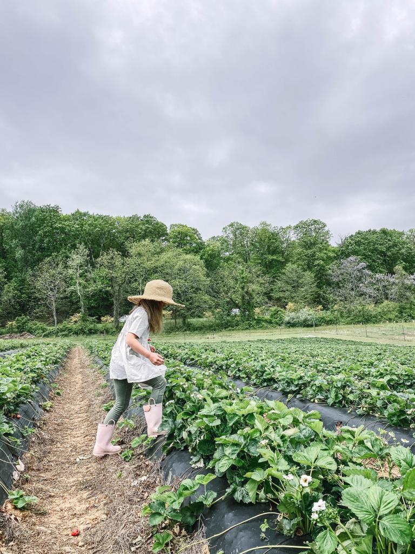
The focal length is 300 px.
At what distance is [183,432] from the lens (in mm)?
2623

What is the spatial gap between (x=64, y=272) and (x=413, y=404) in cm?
3763

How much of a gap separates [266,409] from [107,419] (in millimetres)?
1888

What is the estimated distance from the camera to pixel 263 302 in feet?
120

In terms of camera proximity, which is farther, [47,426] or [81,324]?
[81,324]

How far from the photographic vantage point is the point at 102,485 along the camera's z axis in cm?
299

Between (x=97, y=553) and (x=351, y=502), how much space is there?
1.89 m

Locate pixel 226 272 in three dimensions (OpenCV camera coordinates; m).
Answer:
(2.34, -0.56, 36.06)

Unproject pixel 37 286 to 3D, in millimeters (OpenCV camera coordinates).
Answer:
(-19571, 1086, 33938)

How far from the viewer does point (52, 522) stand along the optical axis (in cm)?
244

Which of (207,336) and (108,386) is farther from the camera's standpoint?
(207,336)

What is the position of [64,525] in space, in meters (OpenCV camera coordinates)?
(-1.17, 2.03, 2.41)

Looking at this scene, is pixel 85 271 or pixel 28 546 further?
pixel 85 271

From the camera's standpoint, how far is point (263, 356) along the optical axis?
664 cm

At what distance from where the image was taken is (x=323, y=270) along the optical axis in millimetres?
47812

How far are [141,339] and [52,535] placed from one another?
168 cm

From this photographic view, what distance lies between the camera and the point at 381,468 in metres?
1.61

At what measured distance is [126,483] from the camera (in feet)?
9.41

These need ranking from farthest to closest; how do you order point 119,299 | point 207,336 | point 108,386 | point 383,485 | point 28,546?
point 119,299, point 207,336, point 108,386, point 28,546, point 383,485

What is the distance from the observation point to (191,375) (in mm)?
4125

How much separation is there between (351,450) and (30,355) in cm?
872

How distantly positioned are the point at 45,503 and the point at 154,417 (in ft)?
3.86

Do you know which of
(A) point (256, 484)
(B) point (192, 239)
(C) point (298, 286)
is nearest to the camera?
(A) point (256, 484)
